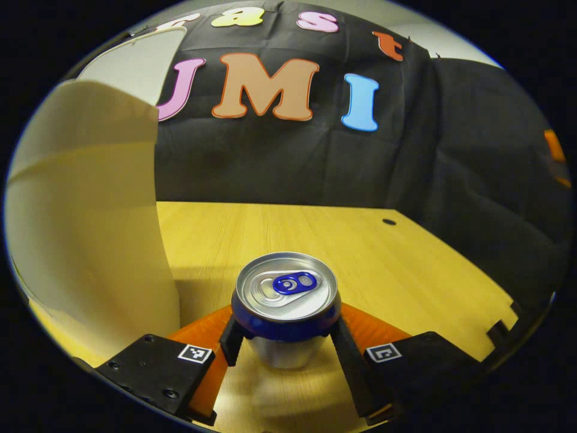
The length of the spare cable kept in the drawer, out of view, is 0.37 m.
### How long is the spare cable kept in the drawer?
The spare cable is 0.37 m long.

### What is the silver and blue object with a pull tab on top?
A drink can

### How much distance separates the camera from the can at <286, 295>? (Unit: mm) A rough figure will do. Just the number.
101

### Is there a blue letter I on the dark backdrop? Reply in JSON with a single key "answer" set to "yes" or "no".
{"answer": "yes"}

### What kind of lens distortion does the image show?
The image has a strong fisheye look, with a curved view and black corners.

